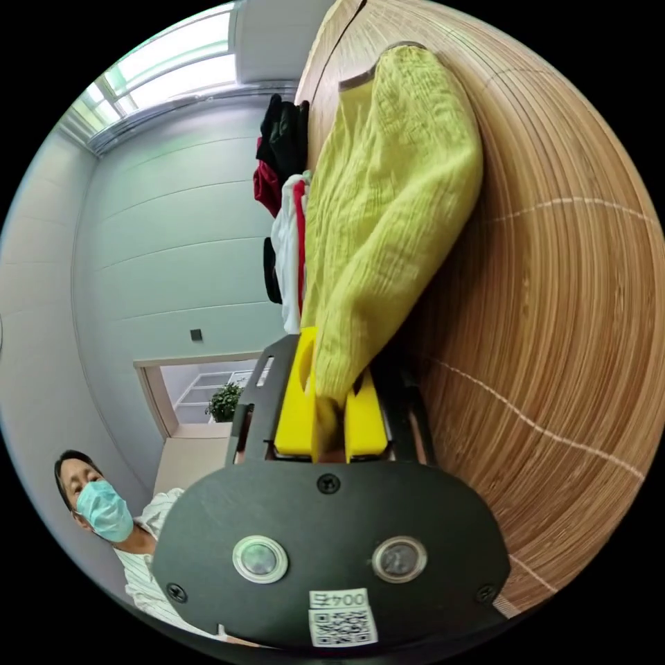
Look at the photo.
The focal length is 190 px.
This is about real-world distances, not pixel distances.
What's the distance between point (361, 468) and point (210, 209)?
236 centimeters
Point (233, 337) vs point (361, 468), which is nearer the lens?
point (361, 468)
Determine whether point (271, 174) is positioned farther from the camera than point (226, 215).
no
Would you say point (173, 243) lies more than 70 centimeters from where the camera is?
yes
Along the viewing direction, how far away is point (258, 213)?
165 centimeters
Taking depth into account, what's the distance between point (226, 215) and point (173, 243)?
64 centimeters
